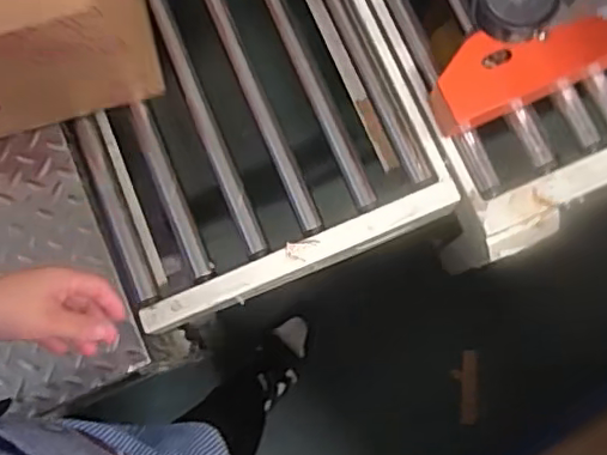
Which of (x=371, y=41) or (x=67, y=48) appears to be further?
(x=371, y=41)

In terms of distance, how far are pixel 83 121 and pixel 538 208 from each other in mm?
591

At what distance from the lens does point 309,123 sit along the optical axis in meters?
1.295

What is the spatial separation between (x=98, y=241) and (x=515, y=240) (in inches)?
20.67

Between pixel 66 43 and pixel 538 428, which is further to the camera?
pixel 538 428

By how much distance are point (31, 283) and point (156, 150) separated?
37.9 cm

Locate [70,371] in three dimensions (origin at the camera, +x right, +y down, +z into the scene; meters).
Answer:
(-0.279, 0.169, 0.845)

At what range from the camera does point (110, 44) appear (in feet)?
2.303

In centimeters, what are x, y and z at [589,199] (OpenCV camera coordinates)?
(51.0, -5.3, 118.1)

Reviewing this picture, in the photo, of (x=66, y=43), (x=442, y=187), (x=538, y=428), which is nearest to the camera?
(x=66, y=43)

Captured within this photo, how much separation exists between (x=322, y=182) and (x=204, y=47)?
1.203 ft

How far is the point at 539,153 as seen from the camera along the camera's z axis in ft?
2.750

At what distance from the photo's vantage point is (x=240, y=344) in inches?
50.08

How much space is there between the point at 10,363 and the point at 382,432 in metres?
0.701

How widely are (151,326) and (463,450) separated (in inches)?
26.73

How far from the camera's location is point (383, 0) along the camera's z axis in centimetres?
86.9

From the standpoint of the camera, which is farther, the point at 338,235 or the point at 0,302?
the point at 338,235

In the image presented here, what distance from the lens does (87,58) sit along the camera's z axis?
704mm

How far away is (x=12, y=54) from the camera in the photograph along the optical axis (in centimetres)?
66.4

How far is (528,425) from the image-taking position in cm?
120.9

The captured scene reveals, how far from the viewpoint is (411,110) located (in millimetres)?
867

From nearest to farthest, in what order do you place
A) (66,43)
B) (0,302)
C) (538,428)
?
(0,302) → (66,43) → (538,428)

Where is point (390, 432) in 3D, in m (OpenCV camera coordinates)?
(0.164, 0.374, 1.284)
